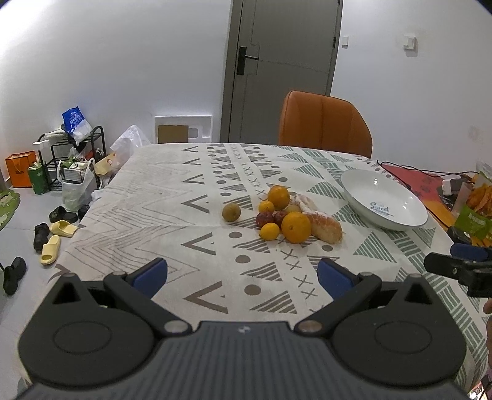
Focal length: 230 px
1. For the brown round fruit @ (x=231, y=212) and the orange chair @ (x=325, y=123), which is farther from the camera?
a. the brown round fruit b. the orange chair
b.
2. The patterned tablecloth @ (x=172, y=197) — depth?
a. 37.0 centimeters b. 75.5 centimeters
a.
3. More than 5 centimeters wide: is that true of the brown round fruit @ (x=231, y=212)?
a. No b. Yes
a.
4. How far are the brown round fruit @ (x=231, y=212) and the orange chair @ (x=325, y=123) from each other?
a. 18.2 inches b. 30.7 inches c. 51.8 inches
b.
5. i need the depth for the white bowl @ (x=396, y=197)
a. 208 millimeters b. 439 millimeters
b.
